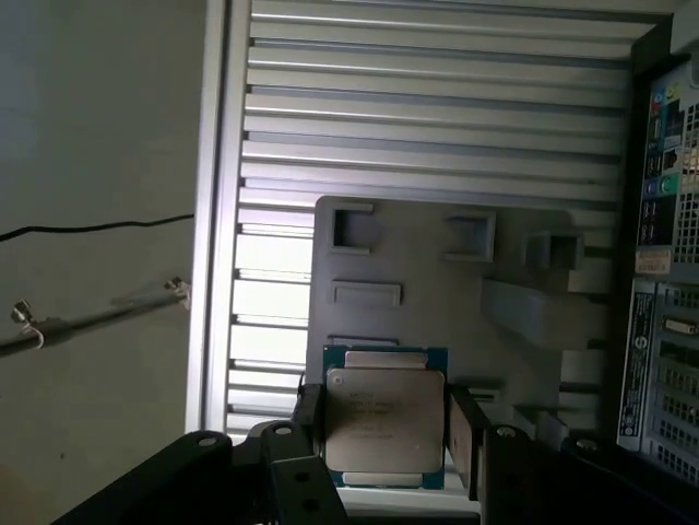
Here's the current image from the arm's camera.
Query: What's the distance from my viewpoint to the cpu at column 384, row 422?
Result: 6.1 inches
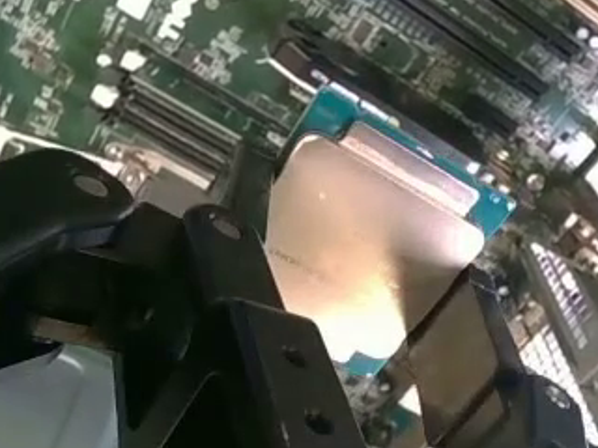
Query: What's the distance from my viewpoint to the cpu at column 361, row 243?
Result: 5.6 inches
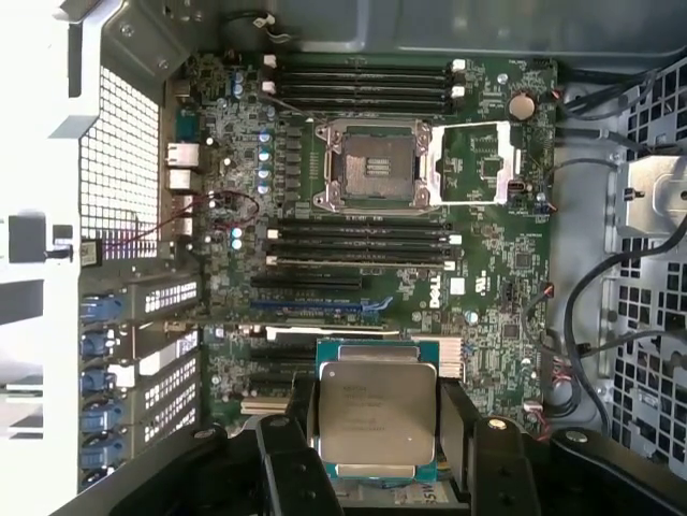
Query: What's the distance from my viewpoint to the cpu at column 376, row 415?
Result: 6.1 inches
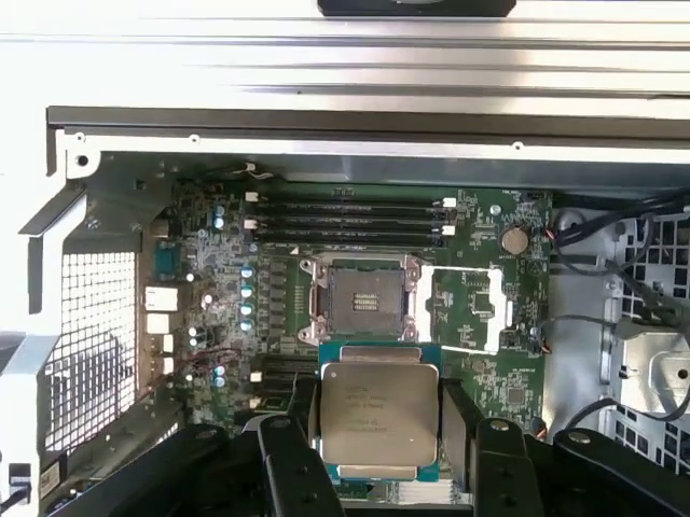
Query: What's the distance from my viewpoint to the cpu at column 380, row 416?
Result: 6.1 inches
